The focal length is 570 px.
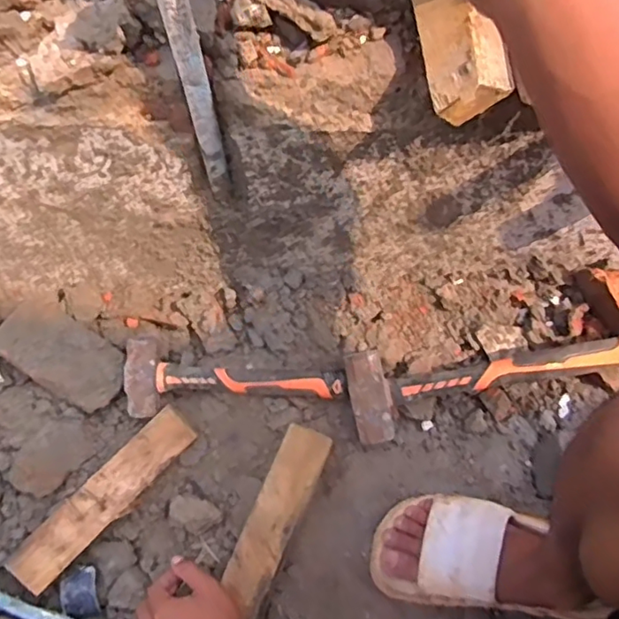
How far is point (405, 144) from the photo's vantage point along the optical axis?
53.5 cm

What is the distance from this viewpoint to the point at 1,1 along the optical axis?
18.35 inches

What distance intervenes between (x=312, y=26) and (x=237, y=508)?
22.11 inches

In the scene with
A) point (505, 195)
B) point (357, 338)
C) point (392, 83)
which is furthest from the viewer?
point (357, 338)

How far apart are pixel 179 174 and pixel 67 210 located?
0.492 ft

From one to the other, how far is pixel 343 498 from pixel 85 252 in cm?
43.9

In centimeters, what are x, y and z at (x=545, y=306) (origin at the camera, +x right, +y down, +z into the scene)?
(30.0, -0.4, 72.3)

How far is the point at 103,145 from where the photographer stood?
544 millimetres

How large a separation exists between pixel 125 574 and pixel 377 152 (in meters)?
0.565

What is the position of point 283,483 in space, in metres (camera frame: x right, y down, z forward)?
(-0.031, 0.205, 0.678)

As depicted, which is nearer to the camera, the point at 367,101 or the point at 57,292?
the point at 367,101

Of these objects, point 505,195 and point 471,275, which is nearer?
point 505,195

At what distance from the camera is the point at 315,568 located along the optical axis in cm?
67.2

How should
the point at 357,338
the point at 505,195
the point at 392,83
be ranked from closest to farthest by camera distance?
the point at 392,83, the point at 505,195, the point at 357,338

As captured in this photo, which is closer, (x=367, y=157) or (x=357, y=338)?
(x=367, y=157)

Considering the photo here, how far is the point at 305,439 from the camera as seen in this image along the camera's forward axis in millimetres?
695

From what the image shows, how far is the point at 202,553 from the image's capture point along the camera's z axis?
705 millimetres

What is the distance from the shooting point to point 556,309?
72.0 cm

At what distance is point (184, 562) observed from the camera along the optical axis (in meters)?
0.642

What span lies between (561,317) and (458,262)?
14.2 centimetres

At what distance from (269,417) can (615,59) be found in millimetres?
574

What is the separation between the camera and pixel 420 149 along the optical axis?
0.540m

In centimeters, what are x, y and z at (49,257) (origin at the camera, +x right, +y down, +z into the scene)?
(-33.1, -6.6, 73.3)
